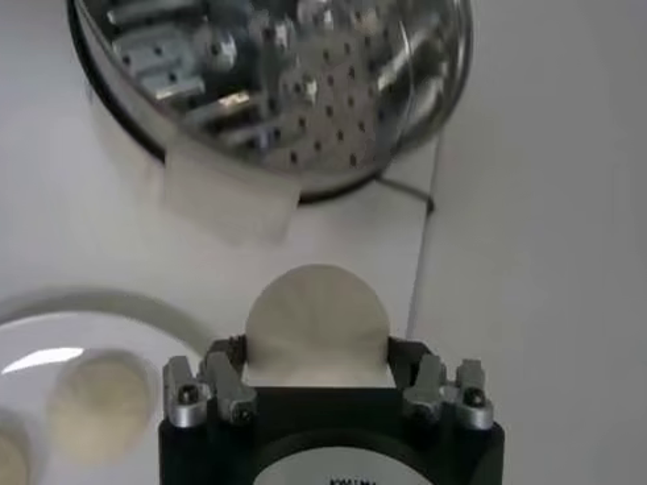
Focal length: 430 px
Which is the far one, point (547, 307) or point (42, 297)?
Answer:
point (547, 307)
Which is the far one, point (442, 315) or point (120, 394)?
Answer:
point (442, 315)
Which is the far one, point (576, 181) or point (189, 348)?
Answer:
point (576, 181)
